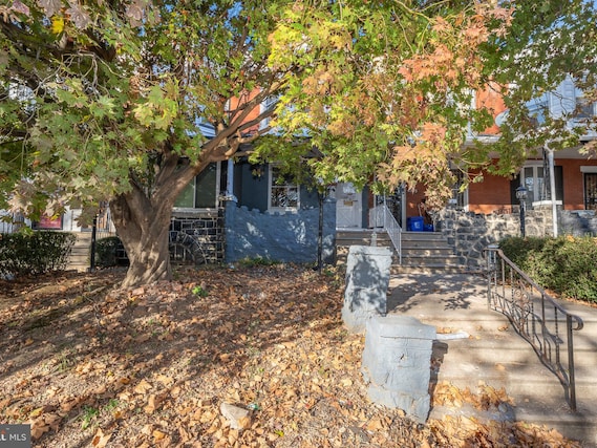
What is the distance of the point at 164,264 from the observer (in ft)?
20.1

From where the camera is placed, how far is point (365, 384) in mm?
3750

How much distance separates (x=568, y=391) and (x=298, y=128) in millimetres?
4785

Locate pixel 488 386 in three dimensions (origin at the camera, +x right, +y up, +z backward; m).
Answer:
(2.20, -1.88, -3.83)

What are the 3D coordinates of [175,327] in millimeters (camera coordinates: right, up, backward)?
(-1778, -1503, -4712)

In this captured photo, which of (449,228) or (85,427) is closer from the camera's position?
(85,427)

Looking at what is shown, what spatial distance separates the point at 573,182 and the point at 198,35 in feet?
48.4

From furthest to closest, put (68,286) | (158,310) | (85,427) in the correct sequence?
(68,286) > (158,310) > (85,427)

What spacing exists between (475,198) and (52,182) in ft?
44.9

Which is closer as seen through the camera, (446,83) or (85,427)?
(85,427)

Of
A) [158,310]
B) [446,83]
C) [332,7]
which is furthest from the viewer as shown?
[158,310]

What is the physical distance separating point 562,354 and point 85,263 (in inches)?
428

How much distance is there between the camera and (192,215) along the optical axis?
35.1 feet

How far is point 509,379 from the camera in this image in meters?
3.92

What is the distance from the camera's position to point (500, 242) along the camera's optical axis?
8.48 metres

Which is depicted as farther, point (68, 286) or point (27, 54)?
point (68, 286)

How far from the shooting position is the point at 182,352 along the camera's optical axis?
4.19 meters

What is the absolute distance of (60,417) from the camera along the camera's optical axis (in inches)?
119

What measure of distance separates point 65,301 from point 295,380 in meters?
4.28

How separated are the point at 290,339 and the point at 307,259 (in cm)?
544

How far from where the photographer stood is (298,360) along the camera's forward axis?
4.14 meters

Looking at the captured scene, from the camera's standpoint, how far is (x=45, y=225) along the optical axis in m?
13.4

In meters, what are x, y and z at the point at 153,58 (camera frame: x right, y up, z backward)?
(-2.68, 3.06, -6.01)
